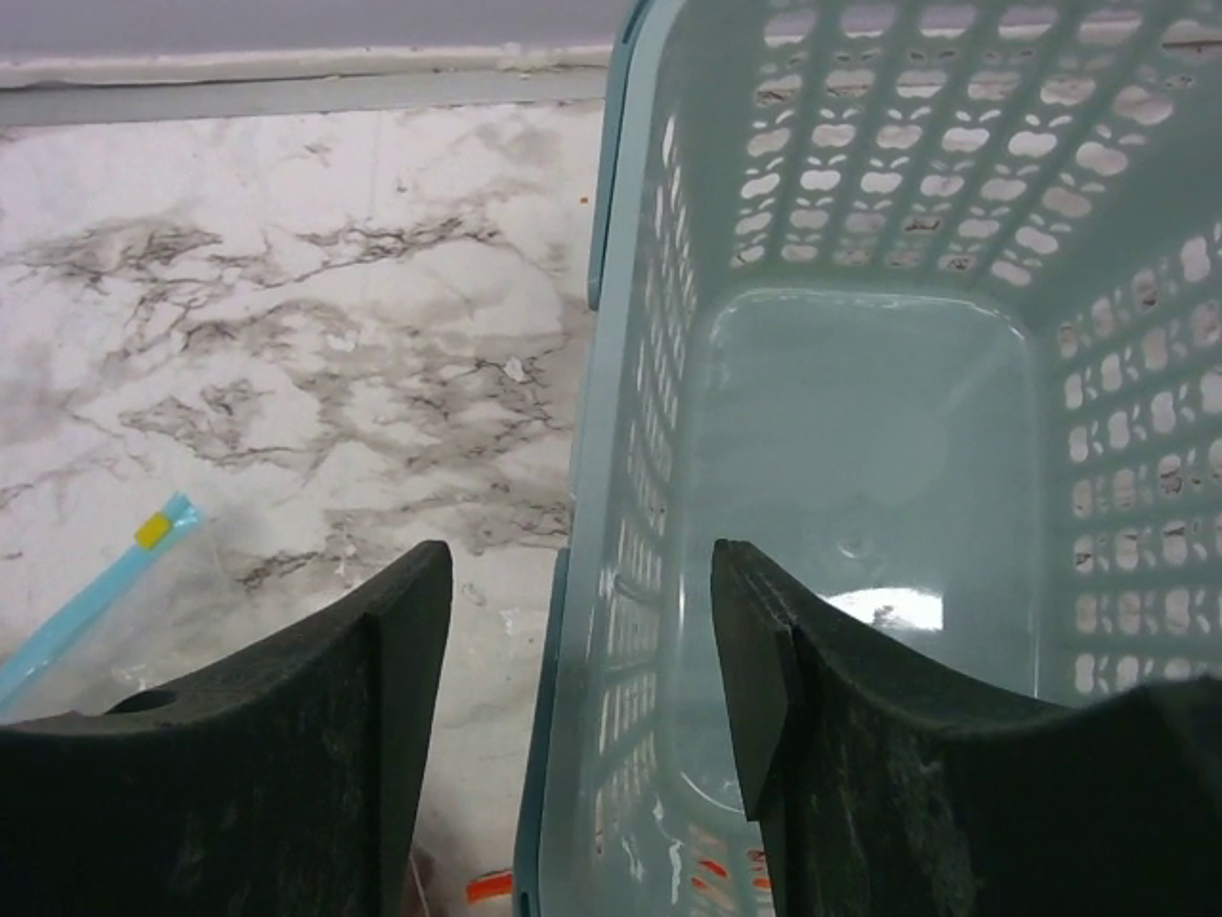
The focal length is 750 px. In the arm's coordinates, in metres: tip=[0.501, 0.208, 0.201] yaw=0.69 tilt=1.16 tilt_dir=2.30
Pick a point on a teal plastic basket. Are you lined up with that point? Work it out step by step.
Teal plastic basket: pixel (631, 383)
Spot straight below the gripper: (587, 563)
Offset right in the picture ≈ 0.010 m
Offset up in the picture ≈ 0.045 m
Picture right, in the arm's axes = (cos(yaw), sin(yaw)) = (cos(0.69), sin(0.69)) = (0.771, 0.637)
Picture up, in the arm's axes = (-sin(yaw), cos(yaw)) = (-0.637, 0.771)
Move = offset right * picture right + offset up * picture up = 0.010 * (0.771, 0.637) + 0.045 * (-0.637, 0.771) = (-0.021, 0.041) m
New position = tip + move = (0.501, 0.208) + (-0.021, 0.041) = (0.480, 0.249) m
Distance to move = sqrt((-0.021)^2 + 0.041^2) = 0.046 m
Lined up (within 0.02 m)? 0.046 >= 0.02, so no
